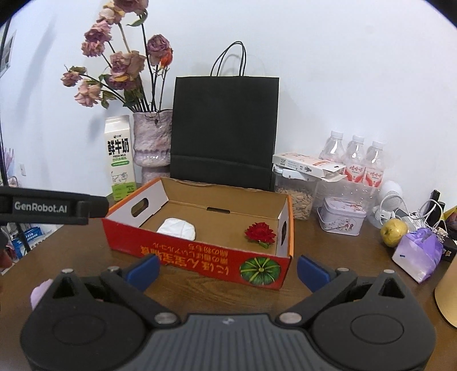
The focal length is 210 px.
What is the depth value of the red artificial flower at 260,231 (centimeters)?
39.3 cm
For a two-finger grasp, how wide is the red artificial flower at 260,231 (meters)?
0.052 m
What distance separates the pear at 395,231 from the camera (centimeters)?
37.0 cm
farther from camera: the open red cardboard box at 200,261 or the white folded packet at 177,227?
the white folded packet
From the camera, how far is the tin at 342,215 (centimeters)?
43.3 cm
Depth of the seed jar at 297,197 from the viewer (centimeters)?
47.6 cm
